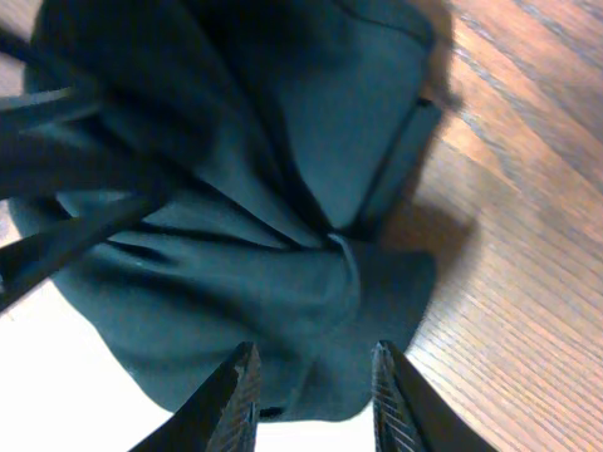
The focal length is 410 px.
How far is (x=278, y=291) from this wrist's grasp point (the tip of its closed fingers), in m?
0.073

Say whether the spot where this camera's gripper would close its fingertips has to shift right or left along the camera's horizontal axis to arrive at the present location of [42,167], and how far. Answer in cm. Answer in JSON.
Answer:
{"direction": "left", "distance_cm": 6.5}

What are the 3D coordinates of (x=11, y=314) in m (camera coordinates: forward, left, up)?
(0.281, 0.196, -0.060)

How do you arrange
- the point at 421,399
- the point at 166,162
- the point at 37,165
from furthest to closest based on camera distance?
the point at 166,162, the point at 37,165, the point at 421,399

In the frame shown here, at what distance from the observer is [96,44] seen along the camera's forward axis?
160 mm

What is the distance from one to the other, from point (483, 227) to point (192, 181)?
0.410 feet

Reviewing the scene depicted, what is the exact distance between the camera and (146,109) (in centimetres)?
15.9

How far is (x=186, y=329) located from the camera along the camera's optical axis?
0.168 m

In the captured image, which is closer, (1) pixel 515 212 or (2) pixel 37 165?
(2) pixel 37 165

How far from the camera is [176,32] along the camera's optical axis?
0.161 metres

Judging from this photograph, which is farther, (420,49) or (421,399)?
(420,49)

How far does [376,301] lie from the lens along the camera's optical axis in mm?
161

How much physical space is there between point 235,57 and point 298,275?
97mm

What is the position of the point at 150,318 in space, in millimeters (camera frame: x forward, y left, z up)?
(168, 61, -38)

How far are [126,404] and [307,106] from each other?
216 millimetres

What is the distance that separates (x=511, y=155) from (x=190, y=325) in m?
0.153

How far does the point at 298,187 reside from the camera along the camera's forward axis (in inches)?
6.61

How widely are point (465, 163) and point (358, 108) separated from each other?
0.054 m

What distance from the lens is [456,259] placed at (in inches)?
7.21

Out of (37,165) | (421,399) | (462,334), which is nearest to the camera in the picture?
(421,399)

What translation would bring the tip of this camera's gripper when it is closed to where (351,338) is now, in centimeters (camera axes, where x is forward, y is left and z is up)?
(7.0, -1.7, -1.1)

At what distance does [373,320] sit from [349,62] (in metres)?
0.107

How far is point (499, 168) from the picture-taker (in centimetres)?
17.3

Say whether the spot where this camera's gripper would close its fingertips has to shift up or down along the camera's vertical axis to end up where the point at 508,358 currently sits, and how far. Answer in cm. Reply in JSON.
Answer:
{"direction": "down", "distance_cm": 2.6}

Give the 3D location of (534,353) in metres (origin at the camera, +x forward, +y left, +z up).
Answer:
(0.177, -0.104, -0.057)

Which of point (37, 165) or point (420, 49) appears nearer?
point (37, 165)

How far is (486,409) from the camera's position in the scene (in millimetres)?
187
